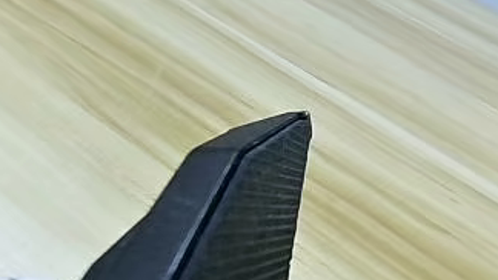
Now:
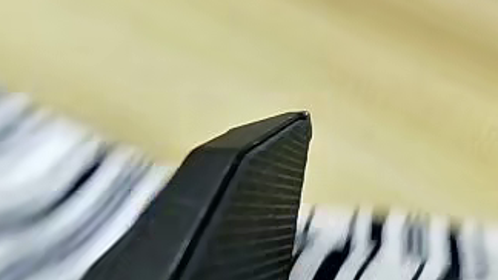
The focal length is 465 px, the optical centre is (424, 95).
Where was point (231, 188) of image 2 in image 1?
on the gripper
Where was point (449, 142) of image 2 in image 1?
out of view
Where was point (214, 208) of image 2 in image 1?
on the gripper
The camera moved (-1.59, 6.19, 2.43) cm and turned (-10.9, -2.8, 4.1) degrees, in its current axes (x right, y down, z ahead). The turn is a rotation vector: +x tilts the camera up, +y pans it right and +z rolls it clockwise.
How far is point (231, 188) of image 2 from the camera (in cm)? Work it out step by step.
Same point in image 1: it moves with the camera, so can't triangulate
Depth by eye: about 6.5 cm
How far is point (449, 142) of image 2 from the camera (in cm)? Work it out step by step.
Same point in image 1: out of view, so can't triangulate
Depth by eye: about 15.9 cm
